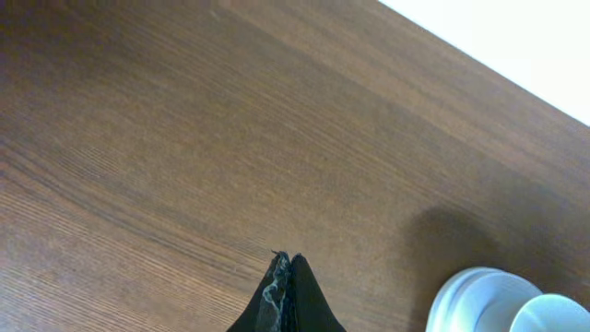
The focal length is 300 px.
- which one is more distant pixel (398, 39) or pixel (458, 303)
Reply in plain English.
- Pixel (398, 39) is the more distant one.
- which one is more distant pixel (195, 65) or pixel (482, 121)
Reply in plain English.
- Pixel (482, 121) is the more distant one.
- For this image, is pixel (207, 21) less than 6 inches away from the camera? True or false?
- False
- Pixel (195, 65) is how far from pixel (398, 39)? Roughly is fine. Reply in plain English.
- I get 11 inches.
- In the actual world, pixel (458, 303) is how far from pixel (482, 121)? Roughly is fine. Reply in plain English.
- Estimated: 10 inches.
